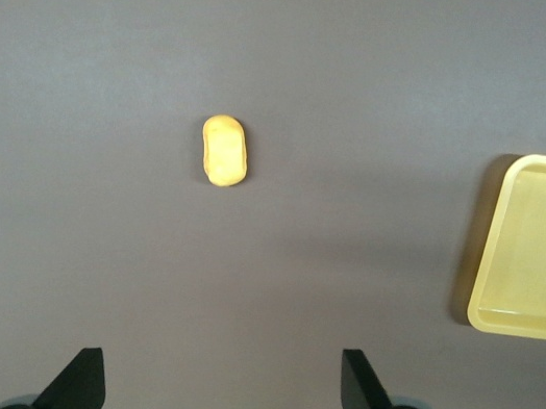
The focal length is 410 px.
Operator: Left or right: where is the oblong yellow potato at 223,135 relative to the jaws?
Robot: Hmm, left.
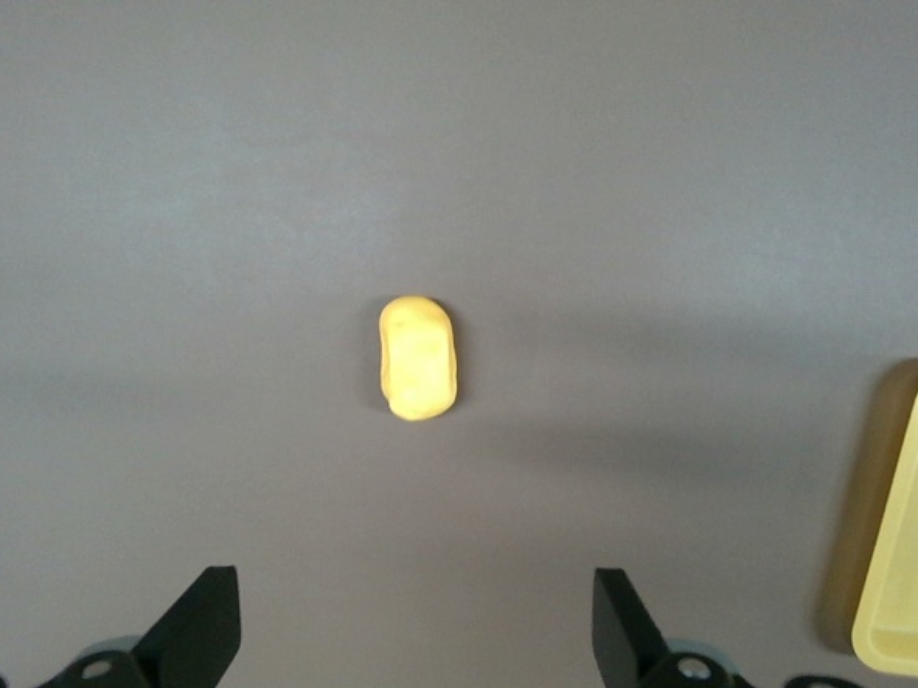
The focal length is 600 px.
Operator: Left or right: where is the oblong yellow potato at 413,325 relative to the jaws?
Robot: Hmm, left.
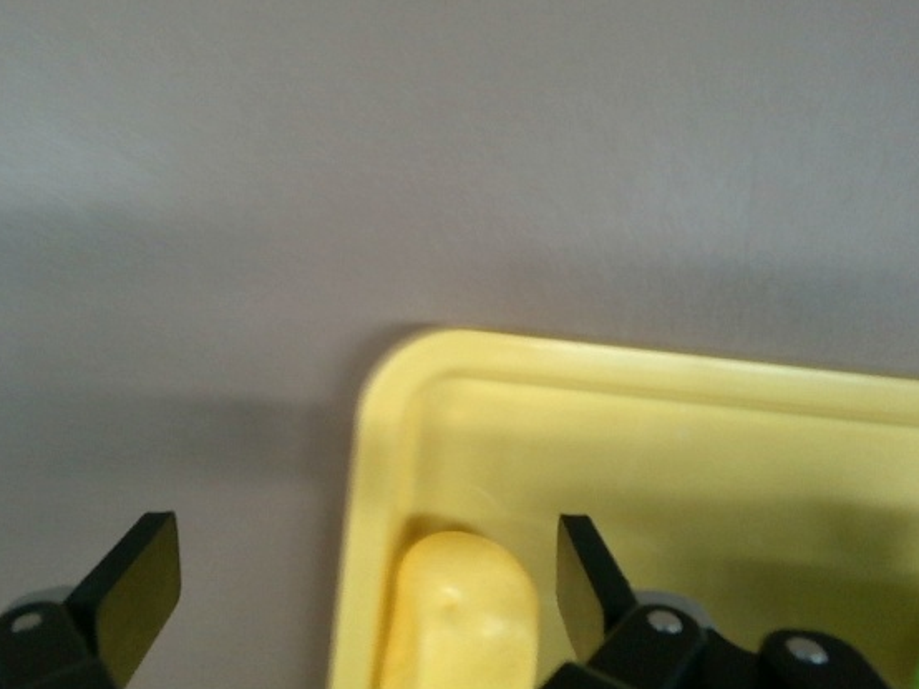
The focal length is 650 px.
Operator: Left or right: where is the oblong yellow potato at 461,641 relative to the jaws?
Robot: Hmm, right.
